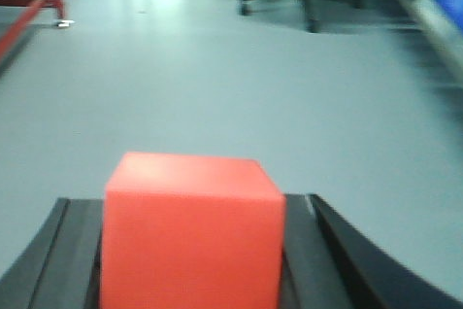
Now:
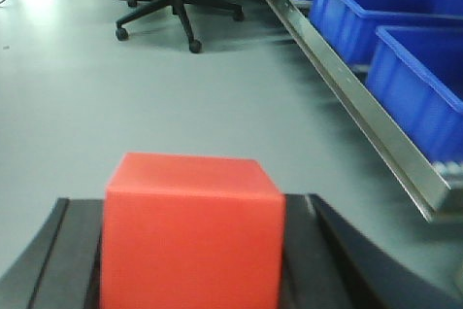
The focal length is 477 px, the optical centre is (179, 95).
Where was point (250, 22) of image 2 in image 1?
[369, 10]
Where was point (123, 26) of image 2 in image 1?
[246, 3]
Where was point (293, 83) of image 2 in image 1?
[406, 69]
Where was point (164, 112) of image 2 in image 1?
[276, 79]
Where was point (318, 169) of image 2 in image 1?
[421, 145]
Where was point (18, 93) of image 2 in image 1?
[150, 49]
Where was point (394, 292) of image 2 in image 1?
on the gripper
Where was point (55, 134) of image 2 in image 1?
[179, 85]
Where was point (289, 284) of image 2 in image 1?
on the gripper
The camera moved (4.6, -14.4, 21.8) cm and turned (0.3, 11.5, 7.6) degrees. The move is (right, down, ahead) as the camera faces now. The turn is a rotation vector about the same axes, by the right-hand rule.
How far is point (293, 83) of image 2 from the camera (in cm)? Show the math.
In image 1: (406, 69)
Lens distortion: small
Without the rotation = (406, 69) rotated by (-0.3, -11.5, -7.6) degrees = (293, 52)
Disparity in y = 52 − 83 = -31 px
Pixels from centre = 52 − 95 = -43 px
Depth = (focal length × move down − pixels from centre × move ahead) ÷ disparity = (477 × (-14.4) − (-43) × 21.8) ÷ (-31) = (-6868.8 − (-937.4)) ÷ (-31) = -5931.4 ÷ (-31) = 191.3 cm
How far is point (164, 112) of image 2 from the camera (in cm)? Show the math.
In image 1: (276, 79)
Lens distortion: small
Without the rotation = (276, 79) rotated by (-0.3, -11.5, -7.6) degrees = (176, 76)
Disparity in y = 76 − 112 = -36 px
Pixels from centre = 76 − 95 = -19 px
Depth = (focal length × move down − pixels from centre × move ahead) ÷ disparity = (477 × (-14.4) − (-19) × 21.8) ÷ (-36) = (-6868.8 − (-414.2)) ÷ (-36) = -6454.6 ÷ (-36) = 179.3 cm
